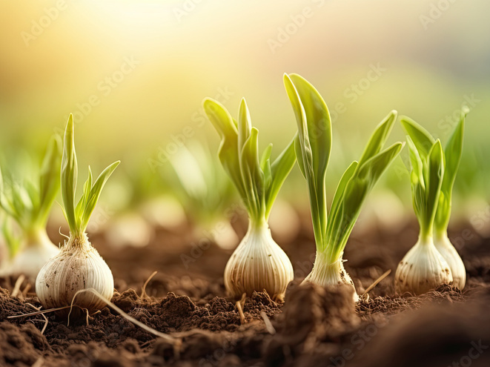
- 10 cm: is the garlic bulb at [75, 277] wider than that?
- no
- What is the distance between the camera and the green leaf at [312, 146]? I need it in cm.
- I'd estimate 40 cm.
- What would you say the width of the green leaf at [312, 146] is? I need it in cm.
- My estimate is 2 cm.
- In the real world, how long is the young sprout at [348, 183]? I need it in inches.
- Around 5 in long.
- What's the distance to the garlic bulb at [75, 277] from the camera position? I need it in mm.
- The garlic bulb at [75, 277] sits about 397 mm away.
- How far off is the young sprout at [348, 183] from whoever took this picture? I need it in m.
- Roughly 0.40 m.
